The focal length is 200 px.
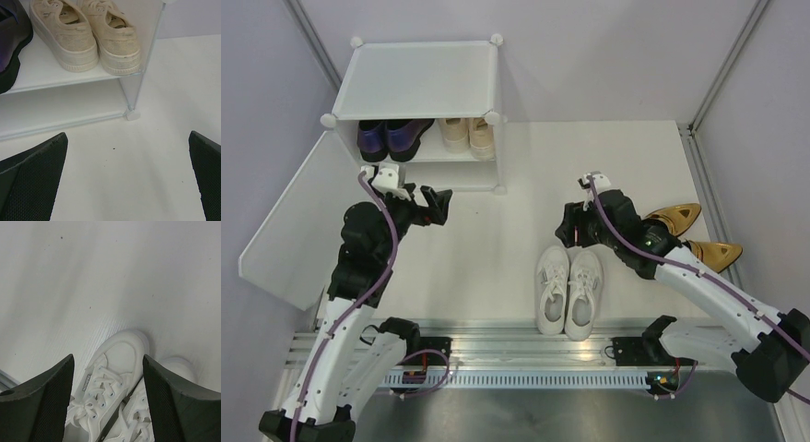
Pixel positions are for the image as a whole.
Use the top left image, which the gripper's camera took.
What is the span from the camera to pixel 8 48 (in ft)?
1.15

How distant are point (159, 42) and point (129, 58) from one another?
415mm

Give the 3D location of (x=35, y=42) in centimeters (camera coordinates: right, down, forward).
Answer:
(-15.6, -14.2, 44.1)

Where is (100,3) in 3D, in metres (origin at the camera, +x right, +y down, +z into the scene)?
(-0.020, -0.206, 0.394)

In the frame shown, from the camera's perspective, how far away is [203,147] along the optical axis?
115 mm

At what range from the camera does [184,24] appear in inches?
28.32

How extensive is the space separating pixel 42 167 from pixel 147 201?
359 mm

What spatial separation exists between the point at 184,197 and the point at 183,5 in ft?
1.94

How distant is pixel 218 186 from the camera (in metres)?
0.09

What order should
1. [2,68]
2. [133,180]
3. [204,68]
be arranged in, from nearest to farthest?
1. [2,68]
2. [133,180]
3. [204,68]

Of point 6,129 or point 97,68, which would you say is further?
point 6,129

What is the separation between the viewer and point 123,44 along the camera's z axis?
0.35 meters

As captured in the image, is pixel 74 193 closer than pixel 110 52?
No

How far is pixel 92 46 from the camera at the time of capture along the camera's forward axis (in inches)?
15.02

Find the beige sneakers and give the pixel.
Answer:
[84,32]

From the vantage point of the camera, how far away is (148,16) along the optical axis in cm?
33.1

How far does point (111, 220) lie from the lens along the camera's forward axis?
1.281 ft

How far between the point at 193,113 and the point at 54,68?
0.38 m
